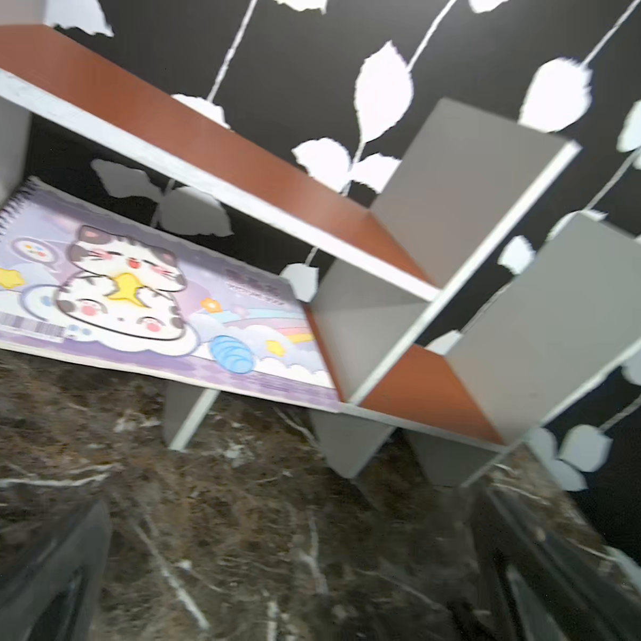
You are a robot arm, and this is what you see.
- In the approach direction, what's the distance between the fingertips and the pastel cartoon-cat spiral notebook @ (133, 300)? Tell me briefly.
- Approximately 18.9 centimetres.
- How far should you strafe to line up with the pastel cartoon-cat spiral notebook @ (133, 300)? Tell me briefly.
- Probably 11.3 centimetres left.
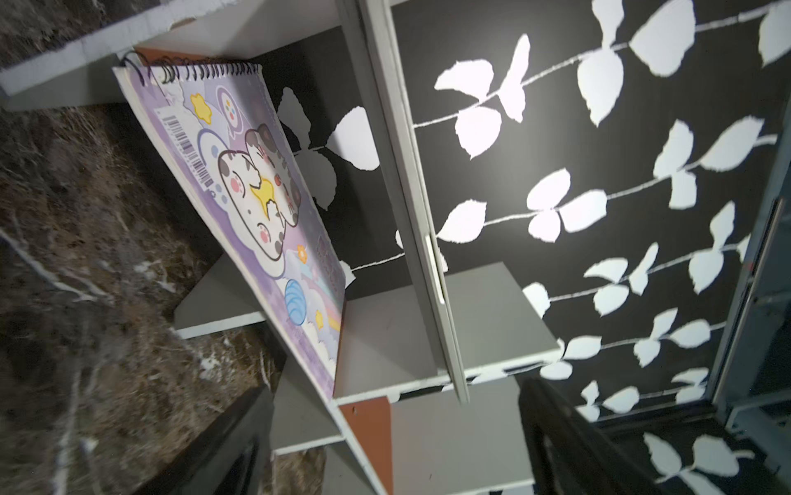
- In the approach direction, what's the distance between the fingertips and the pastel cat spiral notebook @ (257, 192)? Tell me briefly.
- Approximately 16.7 centimetres.
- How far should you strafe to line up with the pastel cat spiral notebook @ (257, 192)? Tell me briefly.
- Probably 11.2 centimetres left.
